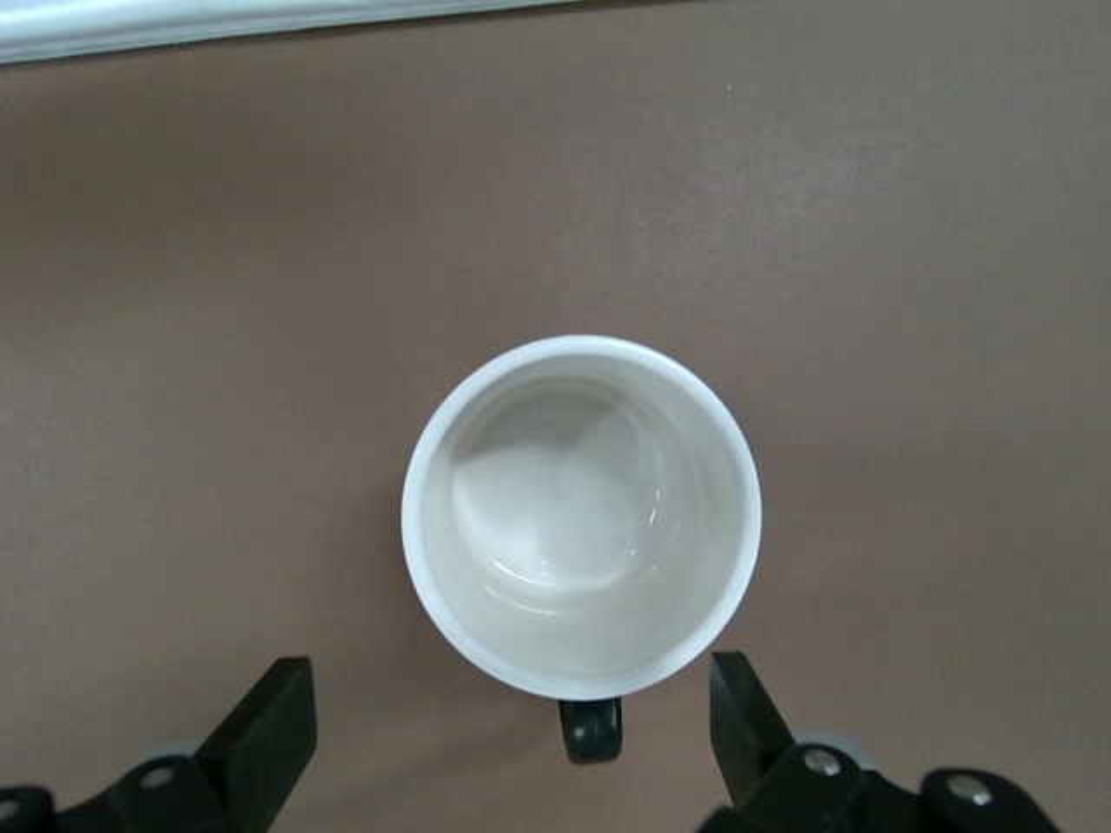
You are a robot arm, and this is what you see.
The cup: how wide? Use cm. Reply in plain English.
Answer: The cup measures 8.8 cm across.
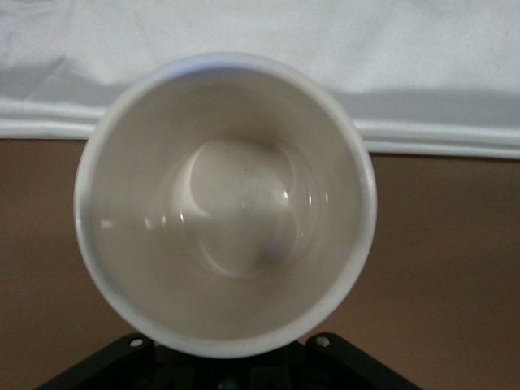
The white mug: how wide? Use cm. Reply in plain English.
Answer: The white mug measures 9.5 cm across.
